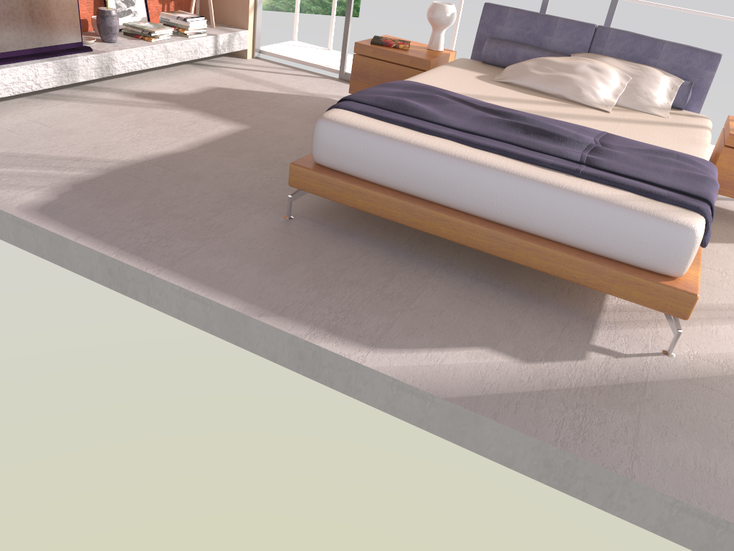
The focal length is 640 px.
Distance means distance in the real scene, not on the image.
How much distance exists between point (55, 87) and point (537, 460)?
14.2 feet

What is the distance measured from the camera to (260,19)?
243 inches

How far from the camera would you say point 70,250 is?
291cm

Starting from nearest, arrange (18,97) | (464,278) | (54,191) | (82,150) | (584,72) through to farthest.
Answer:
(464,278) < (54,191) < (82,150) < (584,72) < (18,97)

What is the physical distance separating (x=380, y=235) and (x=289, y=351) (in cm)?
102

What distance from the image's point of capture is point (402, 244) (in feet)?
10.8

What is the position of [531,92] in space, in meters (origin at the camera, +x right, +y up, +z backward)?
(1.07, 1.19, -4.14)

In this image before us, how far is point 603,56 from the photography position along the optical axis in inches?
172

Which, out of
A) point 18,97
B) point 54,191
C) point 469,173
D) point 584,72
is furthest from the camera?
point 18,97

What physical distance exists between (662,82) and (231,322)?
3298 millimetres

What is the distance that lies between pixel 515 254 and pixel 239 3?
444 cm

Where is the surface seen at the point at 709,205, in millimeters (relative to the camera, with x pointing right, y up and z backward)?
(1517, 309, -2811)

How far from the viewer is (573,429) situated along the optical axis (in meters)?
2.24

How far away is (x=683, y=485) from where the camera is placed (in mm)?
2079

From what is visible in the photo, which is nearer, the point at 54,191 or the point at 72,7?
the point at 54,191

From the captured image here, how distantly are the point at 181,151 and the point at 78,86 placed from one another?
1468mm

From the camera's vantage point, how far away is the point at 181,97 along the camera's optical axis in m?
4.90

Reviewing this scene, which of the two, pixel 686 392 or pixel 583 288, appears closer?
pixel 686 392

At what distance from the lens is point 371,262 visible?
10.1ft

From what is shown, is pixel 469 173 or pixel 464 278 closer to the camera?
pixel 469 173

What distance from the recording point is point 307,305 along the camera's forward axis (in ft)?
8.80

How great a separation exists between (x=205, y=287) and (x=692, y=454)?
1.97 m

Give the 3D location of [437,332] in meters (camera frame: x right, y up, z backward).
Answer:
(0.29, -0.24, -2.64)
